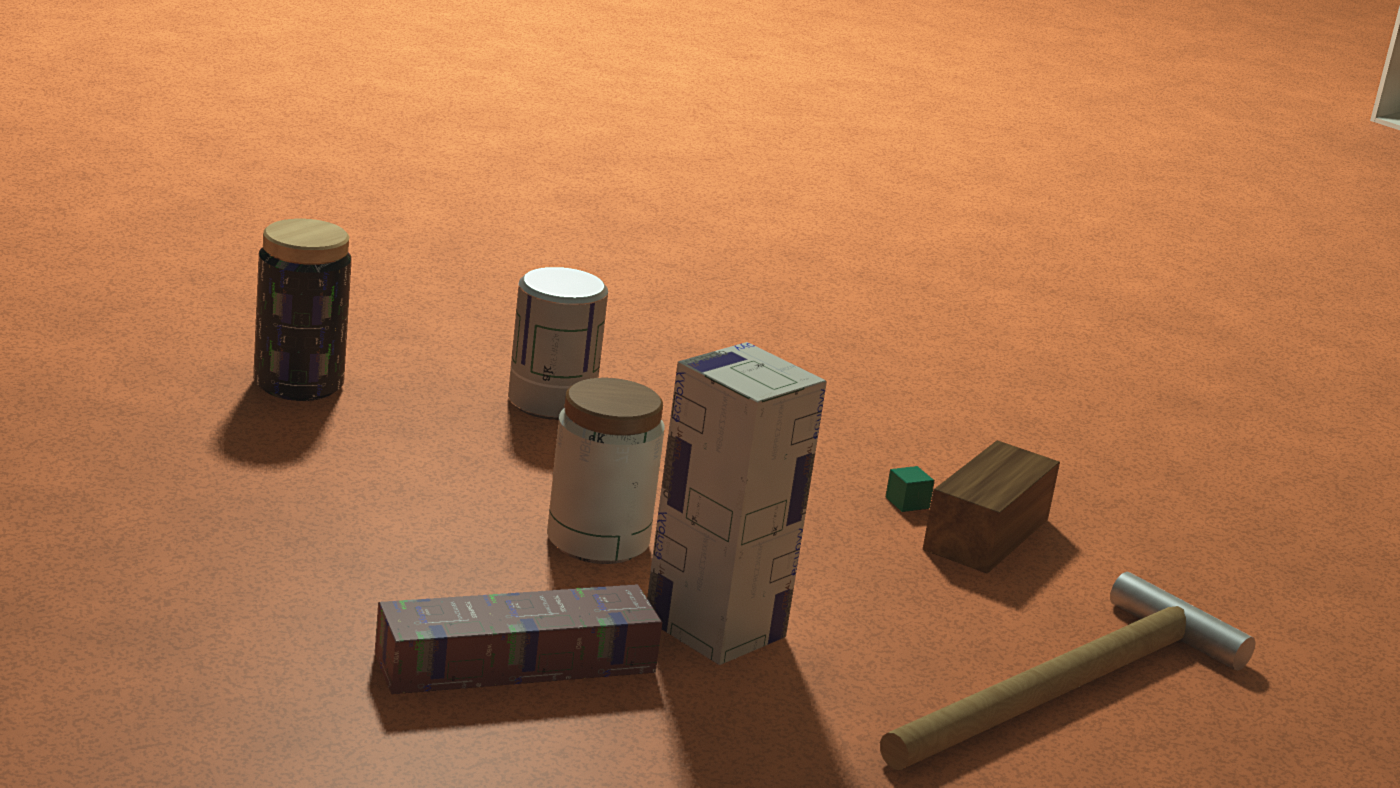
How long would a straight line from the box at (516, 638) to the jar at (606, 470) be in metres? Digits only.
0.18
How far is the block at (909, 488) located from the hammer at (1073, 670) in metres? Digits only.
0.27
Tell me how far into the scene the hammer at (1073, 670) sits, measured from the camera. [metres] Digits only.
1.49
